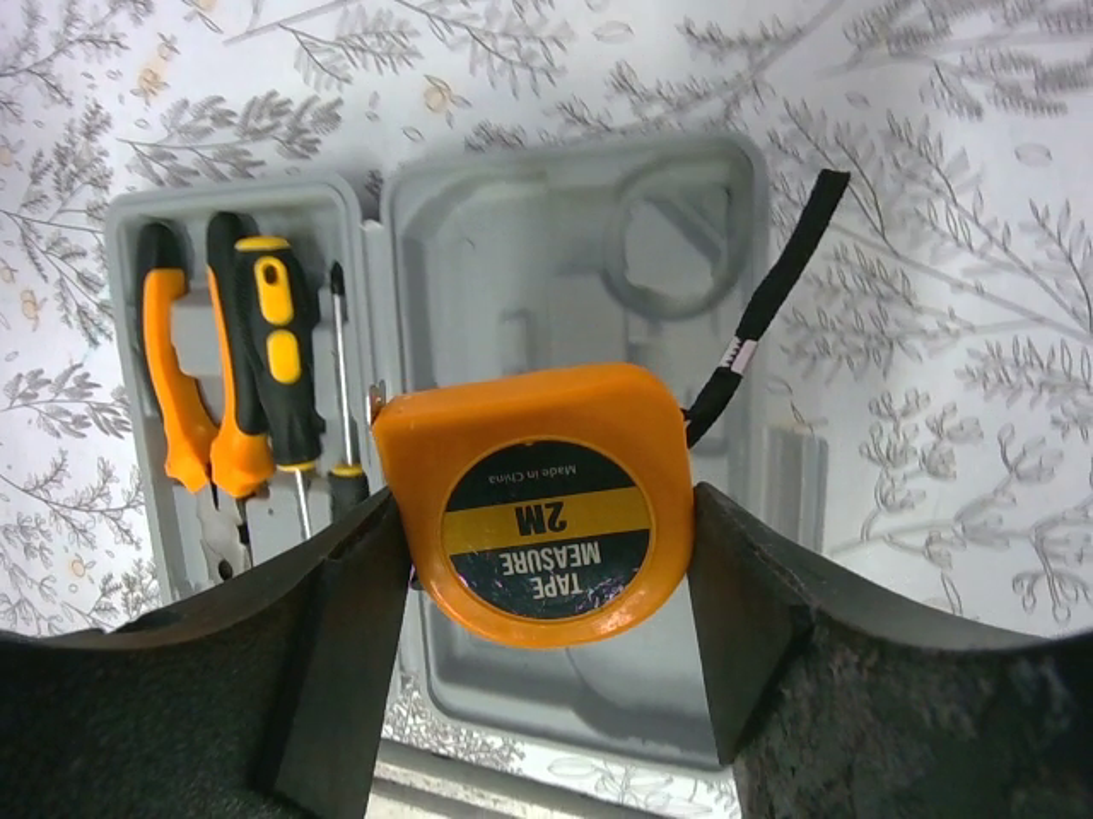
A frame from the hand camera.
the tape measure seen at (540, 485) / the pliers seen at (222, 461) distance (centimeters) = 18.3
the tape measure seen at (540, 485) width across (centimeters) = 5.6
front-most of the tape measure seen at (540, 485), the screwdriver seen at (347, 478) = tape measure
